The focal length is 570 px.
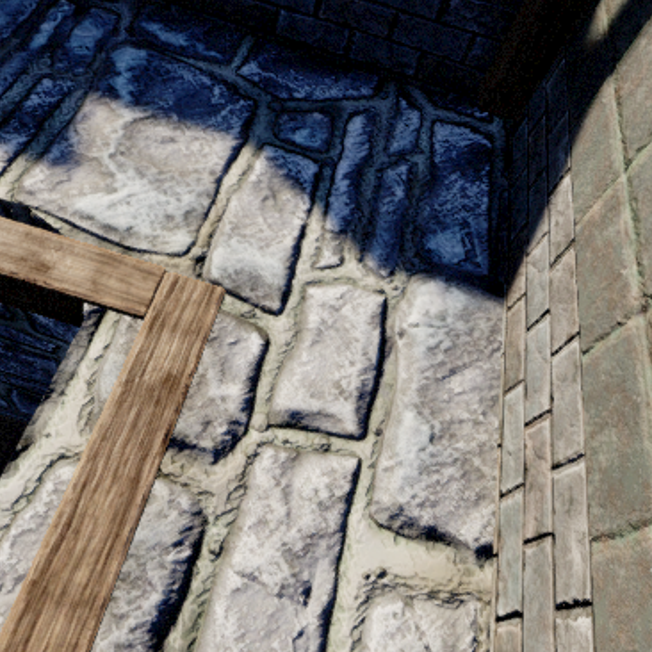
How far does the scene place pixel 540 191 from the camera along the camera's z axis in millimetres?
2370

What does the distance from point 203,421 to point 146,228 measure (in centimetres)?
82

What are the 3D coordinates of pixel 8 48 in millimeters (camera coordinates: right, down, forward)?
(-1442, -1247, 2503)

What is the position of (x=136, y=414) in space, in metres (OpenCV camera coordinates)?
(-0.60, 0.28, 1.73)

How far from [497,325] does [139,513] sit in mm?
1510

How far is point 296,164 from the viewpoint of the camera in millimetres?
2534

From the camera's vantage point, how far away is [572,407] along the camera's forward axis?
1.64 m

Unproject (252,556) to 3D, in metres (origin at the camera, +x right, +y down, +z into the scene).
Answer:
(-0.22, 0.67, 1.63)

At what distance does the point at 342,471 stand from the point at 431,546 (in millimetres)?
351

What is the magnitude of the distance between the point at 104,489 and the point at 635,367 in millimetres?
1433

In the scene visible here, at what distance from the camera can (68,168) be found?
2223 millimetres

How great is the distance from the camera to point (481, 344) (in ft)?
7.35

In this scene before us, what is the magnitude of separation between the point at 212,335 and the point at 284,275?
15.5 inches

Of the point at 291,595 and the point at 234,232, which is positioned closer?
the point at 291,595

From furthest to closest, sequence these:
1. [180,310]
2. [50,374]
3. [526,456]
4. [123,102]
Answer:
[50,374]
[123,102]
[180,310]
[526,456]

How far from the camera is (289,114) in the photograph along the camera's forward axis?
2701 mm

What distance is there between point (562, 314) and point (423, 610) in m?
1.00

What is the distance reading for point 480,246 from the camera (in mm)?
2526

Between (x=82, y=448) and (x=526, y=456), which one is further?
(x=526, y=456)

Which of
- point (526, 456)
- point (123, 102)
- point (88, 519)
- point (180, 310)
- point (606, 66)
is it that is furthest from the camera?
point (123, 102)

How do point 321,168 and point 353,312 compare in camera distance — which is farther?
point 321,168

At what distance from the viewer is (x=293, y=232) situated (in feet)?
7.61

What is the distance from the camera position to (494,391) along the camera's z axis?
7.02 feet
